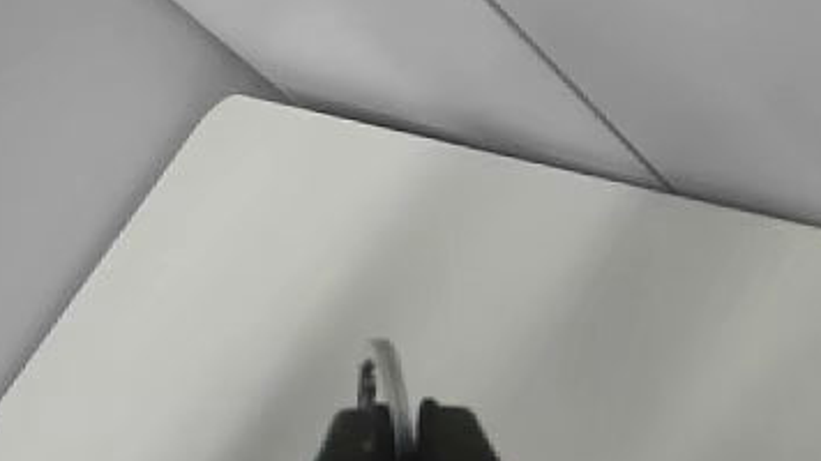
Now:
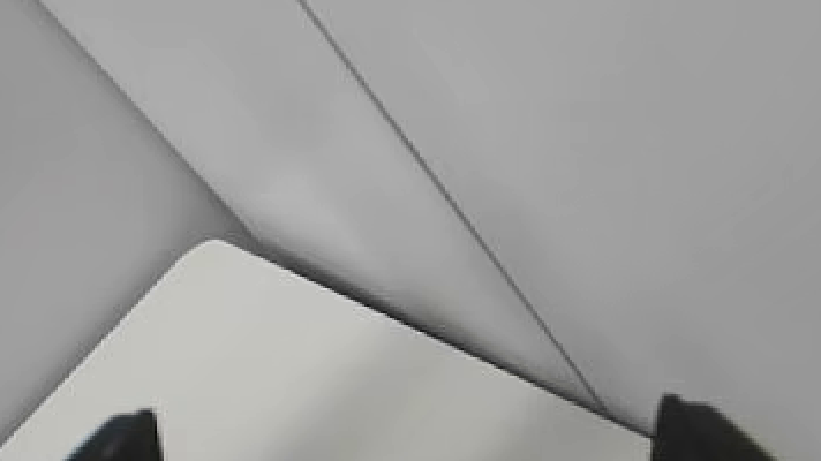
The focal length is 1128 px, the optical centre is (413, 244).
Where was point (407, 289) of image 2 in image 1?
[443, 101]
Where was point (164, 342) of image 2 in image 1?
[201, 217]
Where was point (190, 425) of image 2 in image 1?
[233, 297]
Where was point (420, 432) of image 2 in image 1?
[476, 256]
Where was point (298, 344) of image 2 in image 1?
[335, 189]
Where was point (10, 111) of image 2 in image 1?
out of view
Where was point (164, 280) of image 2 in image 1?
[195, 153]
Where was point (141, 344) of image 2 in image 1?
[179, 224]
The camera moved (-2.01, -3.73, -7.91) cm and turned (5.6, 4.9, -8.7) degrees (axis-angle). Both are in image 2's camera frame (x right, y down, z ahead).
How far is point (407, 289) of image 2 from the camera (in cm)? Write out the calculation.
Match in image 1: (443, 101)
Lens distortion: small
Corrected for the turn = (443, 101) rotated by (-5.6, -4.9, 8.7) degrees = (360, 210)
Shift in y = 210 - 289 = -79 px
Pixels from centre = 210 - 244 = -34 px
Depth = (focal length * move down - pixels from centre * move ahead) / shift = (1128 * (-3.73) - (-34) * (-7.91)) / (-79) = (-4207.44 - 268.94) / (-79) = -4476.38 / (-79) = 56.7 cm
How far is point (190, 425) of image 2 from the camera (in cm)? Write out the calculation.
Match in image 1: (233, 297)
Lens distortion: small
Corrected for the turn = (233, 297) rotated by (-5.6, -4.9, 8.7) degrees = (116, 374)
Shift in x = 116 - 190 = -74 px
Pixels from centre = 116 - 413 = -297 px
Depth = (focal length * move right - pixels from centre * move ahead) / shift = (1128 * (-2.01) - (-297) * (-7.91)) / (-74) = (-2267.28 - 2349.27) / (-74) = -4616.55 / (-74) = 62.4 cm
